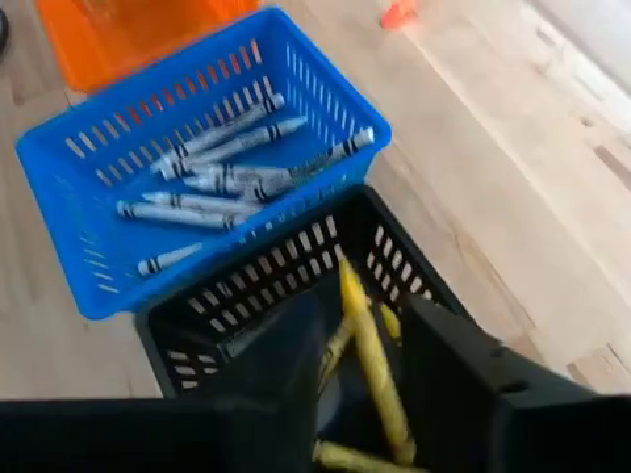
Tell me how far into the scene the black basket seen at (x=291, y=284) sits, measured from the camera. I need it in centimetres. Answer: 21 centimetres.
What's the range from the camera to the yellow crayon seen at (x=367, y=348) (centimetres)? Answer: 19 centimetres.
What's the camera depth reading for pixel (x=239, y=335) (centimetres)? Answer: 22 centimetres.
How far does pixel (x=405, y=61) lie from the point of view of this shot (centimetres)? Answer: 28 centimetres.
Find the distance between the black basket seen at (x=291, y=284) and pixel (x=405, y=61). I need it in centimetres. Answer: 17 centimetres.
